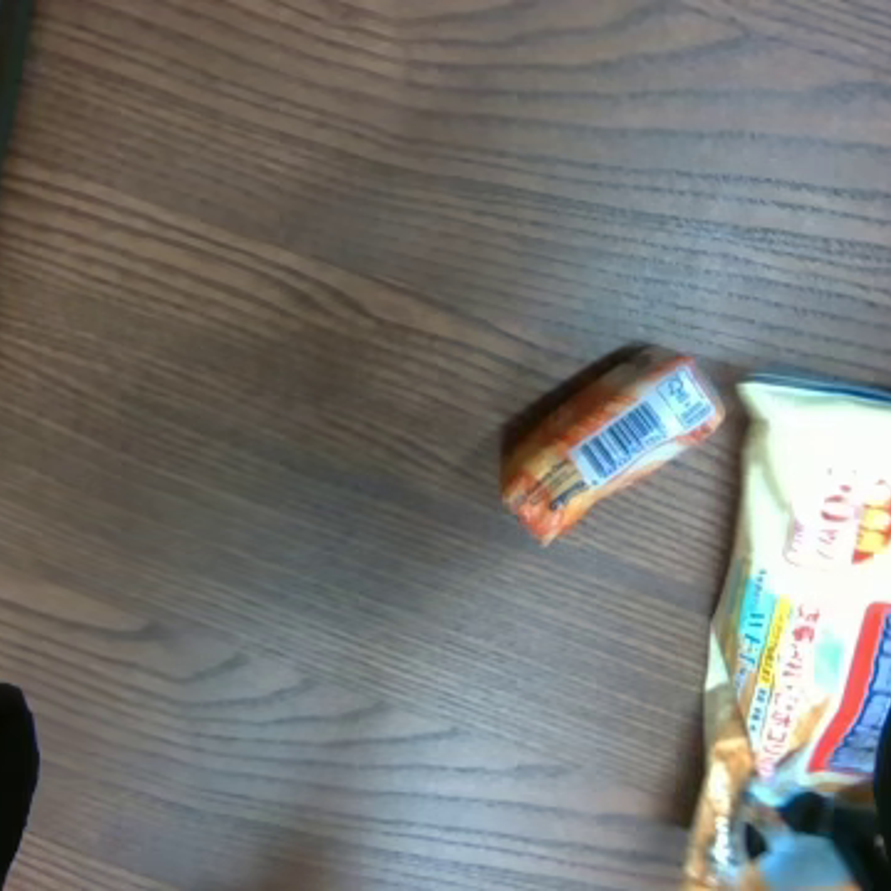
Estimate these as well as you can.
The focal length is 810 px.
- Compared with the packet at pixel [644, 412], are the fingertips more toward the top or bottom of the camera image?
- The fingertips are closer to the bottom edge than the packet at pixel [644, 412].
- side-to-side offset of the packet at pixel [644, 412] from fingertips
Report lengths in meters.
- 0.06 meters right to line up with the packet at pixel [644, 412].
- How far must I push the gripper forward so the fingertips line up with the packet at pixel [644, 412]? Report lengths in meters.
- 0.16 meters more.
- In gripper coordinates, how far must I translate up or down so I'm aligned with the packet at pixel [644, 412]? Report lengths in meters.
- The up/down offset of the packet at pixel [644, 412] from the tool axis, in the gripper's frame, is 0.03 meters down.
